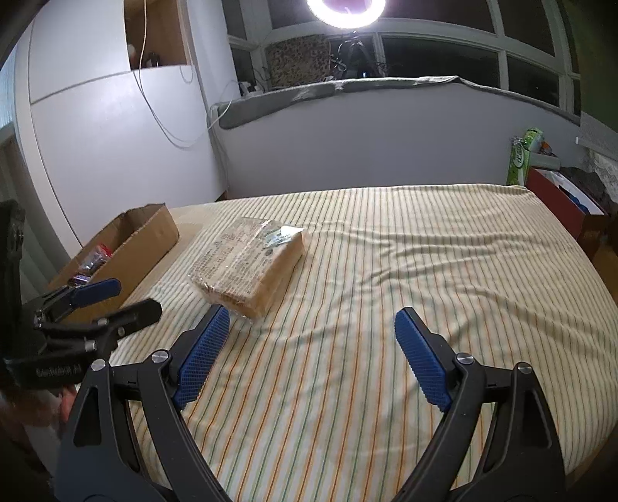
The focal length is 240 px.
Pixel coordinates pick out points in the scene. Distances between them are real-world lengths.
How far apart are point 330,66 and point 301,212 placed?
1196 mm

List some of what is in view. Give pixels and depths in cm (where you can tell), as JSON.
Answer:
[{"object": "red box", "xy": [556, 197]}, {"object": "striped cloth", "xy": [386, 290], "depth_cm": 20.3}, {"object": "green packet", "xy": [523, 158]}]

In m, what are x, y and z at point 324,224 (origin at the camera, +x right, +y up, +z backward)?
(0.019, 0.026, -0.307)

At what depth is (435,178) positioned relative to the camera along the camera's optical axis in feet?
2.379

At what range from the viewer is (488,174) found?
663 millimetres

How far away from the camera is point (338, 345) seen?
0.168m

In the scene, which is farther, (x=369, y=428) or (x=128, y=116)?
(x=128, y=116)

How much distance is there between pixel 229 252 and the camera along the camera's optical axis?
0.743 ft

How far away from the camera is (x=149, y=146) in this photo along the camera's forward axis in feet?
1.577

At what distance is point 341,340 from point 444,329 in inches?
3.25

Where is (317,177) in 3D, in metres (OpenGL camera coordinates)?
(0.025, 0.233, -0.803)

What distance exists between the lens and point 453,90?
52.7 cm

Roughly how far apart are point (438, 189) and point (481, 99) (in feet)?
1.822

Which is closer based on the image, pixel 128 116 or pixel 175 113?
pixel 128 116

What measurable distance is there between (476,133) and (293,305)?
810mm

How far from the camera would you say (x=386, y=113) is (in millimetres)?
628

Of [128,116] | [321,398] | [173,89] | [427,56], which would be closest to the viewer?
[321,398]

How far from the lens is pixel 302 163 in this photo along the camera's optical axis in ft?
2.559
